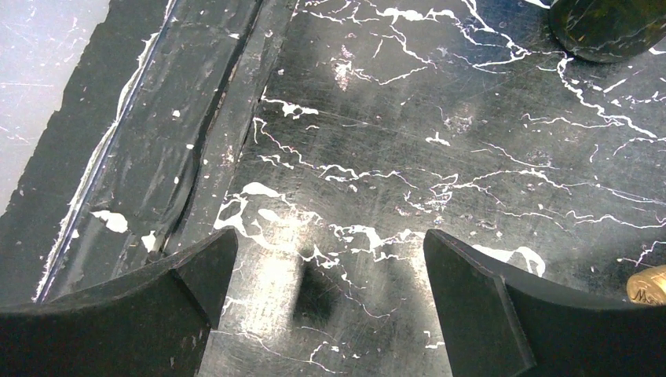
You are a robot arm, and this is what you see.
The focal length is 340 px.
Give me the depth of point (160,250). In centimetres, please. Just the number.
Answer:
24.3
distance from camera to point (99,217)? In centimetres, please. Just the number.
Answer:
24.6
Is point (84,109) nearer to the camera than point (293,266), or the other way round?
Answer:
point (293,266)
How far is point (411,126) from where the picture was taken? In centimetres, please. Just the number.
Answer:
23.9
